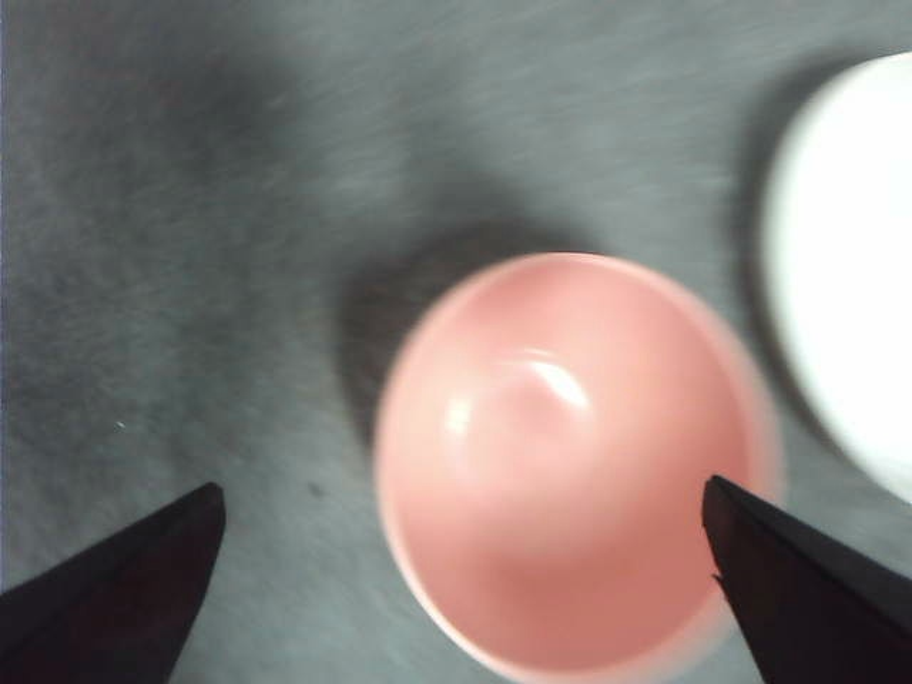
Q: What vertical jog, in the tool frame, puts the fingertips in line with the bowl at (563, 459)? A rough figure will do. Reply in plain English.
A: For the arm to point straight at the bowl at (563, 459), its up/down shift in the tool frame is 5 centimetres down.
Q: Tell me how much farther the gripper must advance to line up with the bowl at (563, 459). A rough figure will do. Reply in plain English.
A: Counting only the direction the gripper points, the bowl at (563, 459) is ahead of the jaw tips by 10 centimetres.
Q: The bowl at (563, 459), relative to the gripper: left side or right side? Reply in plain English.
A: To line up with the bowl at (563, 459), the gripper must shift right.
